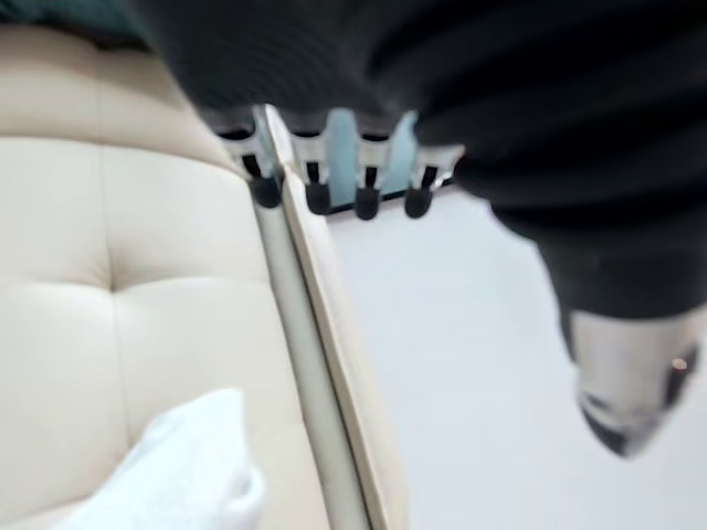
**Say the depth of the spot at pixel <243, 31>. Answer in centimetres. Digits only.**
6.6

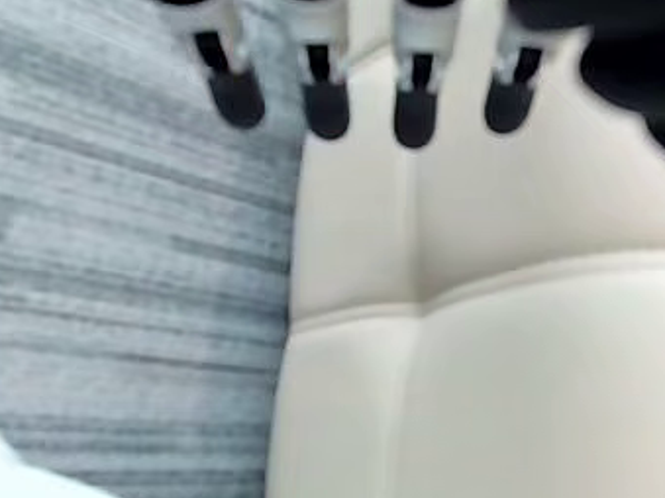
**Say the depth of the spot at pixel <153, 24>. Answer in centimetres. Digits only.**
49.6

